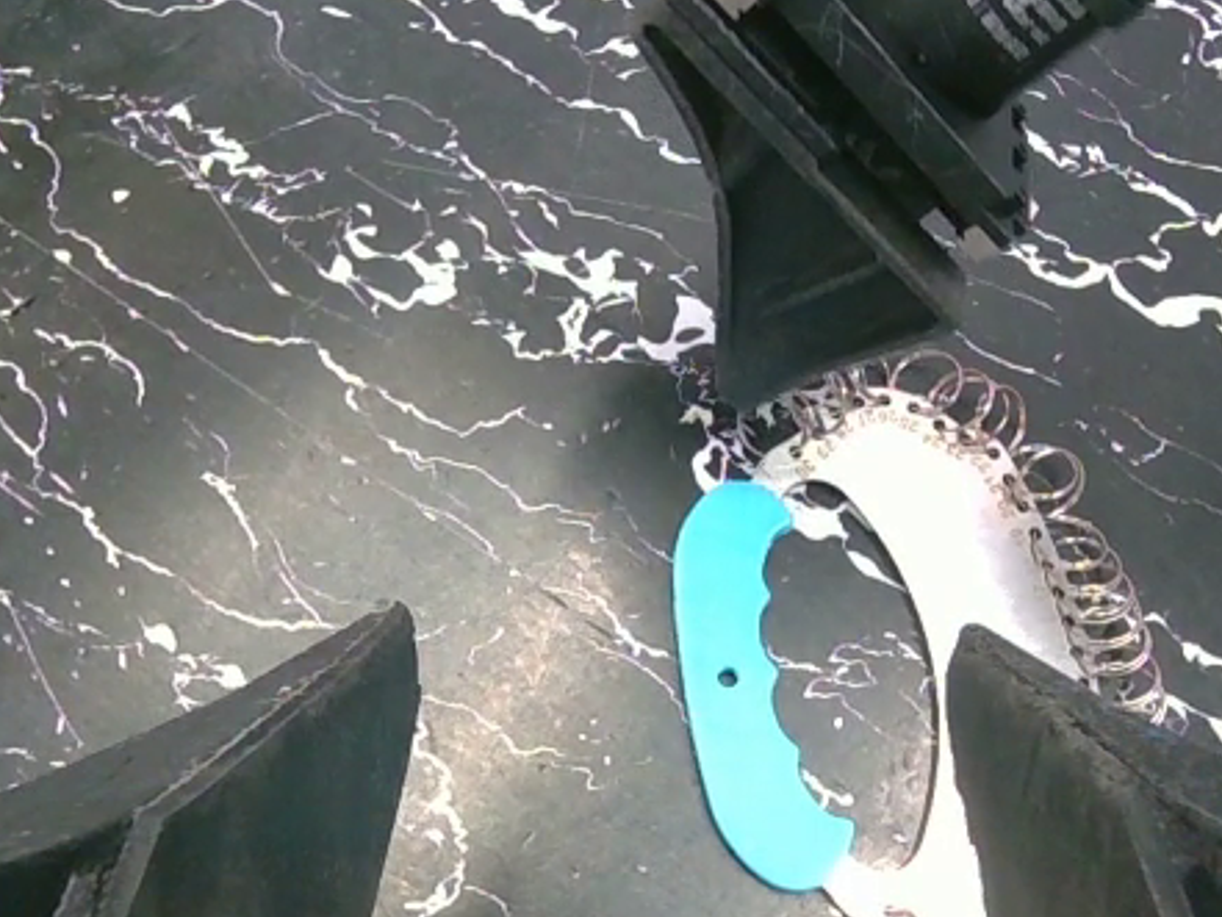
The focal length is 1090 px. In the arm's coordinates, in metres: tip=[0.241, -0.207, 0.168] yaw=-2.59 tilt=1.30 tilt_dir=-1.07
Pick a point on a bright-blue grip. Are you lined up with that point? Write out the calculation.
Bright-blue grip: pixel (777, 829)
Spot straight below the gripper: (581, 809)
Gap right in the image ~ 0.053 m
Gap up in the image ~ -0.004 m
Image right, in the arm's axes = (cos(yaw), sin(yaw)) = (cos(-2.59), sin(-2.59)) = (-0.852, -0.524)
Image up, in the arm's axes = (-sin(yaw), cos(yaw)) = (0.524, -0.852)
Move = gap right * image right + gap up * image up = 0.053 * (-0.852, -0.524) + (-0.004) * (0.524, -0.852) = (-0.047, -0.024) m
Goal = tip + move = (0.241, -0.207) + (-0.047, -0.024) = (0.194, -0.231) m
Distance to move = sqrt((-0.047)**2 + (-0.024)**2) = 0.053 m
Lined up (within 0.02 m)? 0.053 >= 0.02, so no
